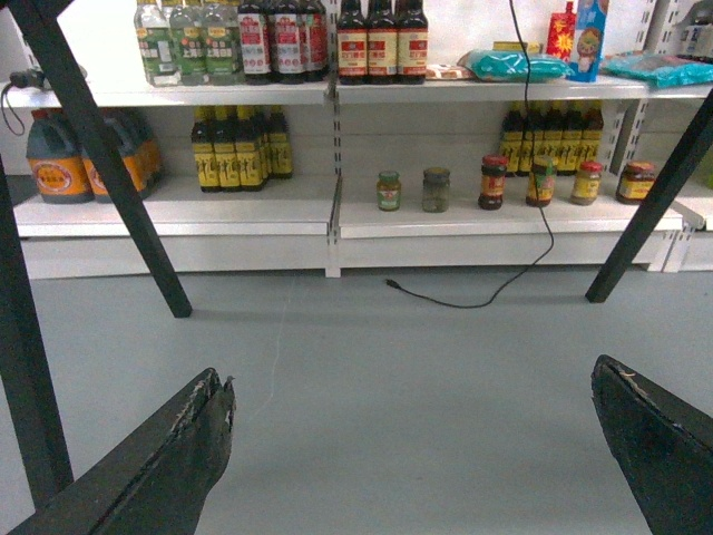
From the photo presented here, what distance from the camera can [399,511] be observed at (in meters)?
0.665

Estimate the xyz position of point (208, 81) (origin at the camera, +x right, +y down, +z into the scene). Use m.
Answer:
(-0.374, -0.473, 1.087)

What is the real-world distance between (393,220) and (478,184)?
371mm

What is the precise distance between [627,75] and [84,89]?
116.6cm

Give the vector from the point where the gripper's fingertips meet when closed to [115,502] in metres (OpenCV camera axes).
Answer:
(-0.044, 0.010, -0.036)

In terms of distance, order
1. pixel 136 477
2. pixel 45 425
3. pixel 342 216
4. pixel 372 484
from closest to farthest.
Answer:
1. pixel 136 477
2. pixel 45 425
3. pixel 372 484
4. pixel 342 216

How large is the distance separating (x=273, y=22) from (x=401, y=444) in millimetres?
986

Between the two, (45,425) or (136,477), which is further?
(45,425)

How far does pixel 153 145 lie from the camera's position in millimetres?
1360

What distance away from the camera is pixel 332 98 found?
108.9 cm

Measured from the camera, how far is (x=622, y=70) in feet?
3.634

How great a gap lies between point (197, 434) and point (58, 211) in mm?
1414

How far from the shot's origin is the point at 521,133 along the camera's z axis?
1.361 meters

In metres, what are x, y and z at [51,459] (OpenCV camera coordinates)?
(-0.390, 0.232, 0.558)

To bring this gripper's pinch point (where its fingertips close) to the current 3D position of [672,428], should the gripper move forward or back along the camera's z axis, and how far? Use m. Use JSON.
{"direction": "back", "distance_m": 0.023}

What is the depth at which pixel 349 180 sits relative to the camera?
1451 mm

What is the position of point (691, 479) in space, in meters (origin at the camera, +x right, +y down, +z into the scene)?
(0.056, 0.035, 0.074)

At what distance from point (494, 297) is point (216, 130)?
88.0 centimetres

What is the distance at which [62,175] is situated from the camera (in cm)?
122.4

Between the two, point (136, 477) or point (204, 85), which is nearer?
point (136, 477)

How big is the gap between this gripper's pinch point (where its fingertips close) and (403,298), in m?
1.056

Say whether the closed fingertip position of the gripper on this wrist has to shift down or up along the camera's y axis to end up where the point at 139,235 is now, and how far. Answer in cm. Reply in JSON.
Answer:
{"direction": "up", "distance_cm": 10.2}

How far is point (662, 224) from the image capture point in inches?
45.40

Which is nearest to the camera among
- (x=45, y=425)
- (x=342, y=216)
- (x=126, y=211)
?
(x=45, y=425)

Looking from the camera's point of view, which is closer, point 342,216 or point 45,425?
point 45,425

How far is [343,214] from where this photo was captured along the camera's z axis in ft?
3.969

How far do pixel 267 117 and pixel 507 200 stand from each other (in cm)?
75.1
